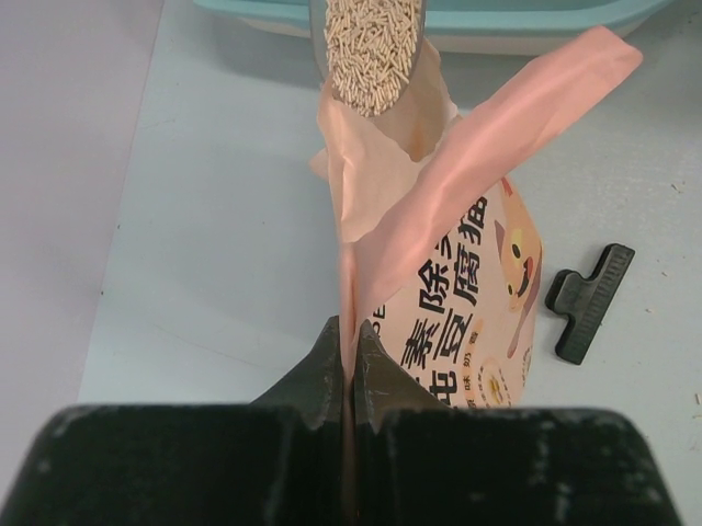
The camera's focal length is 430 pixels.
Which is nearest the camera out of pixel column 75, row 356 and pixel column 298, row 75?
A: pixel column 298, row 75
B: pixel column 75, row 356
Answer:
A
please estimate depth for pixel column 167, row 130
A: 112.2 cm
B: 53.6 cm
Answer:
B
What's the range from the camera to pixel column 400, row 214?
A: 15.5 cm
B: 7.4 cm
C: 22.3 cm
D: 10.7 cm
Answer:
D
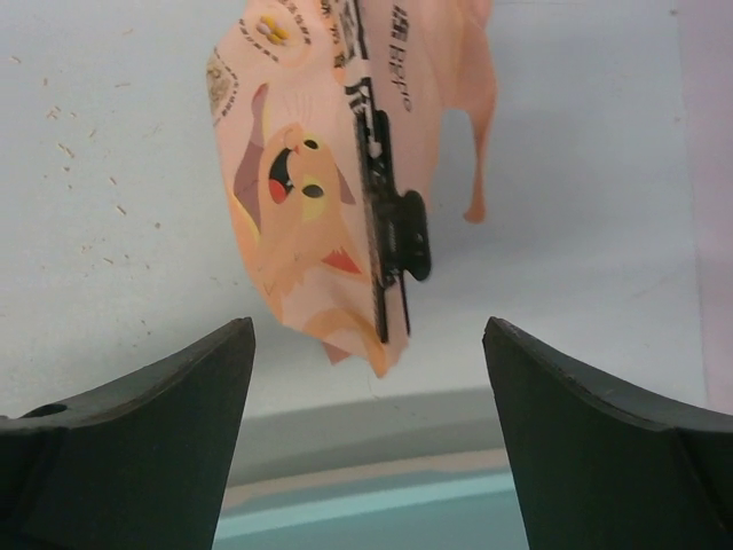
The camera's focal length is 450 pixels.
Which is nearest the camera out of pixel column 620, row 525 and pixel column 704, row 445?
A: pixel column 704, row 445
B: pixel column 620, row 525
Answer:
A
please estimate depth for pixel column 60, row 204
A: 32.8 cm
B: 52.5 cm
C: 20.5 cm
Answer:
A
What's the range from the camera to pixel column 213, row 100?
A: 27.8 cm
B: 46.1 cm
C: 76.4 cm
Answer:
A
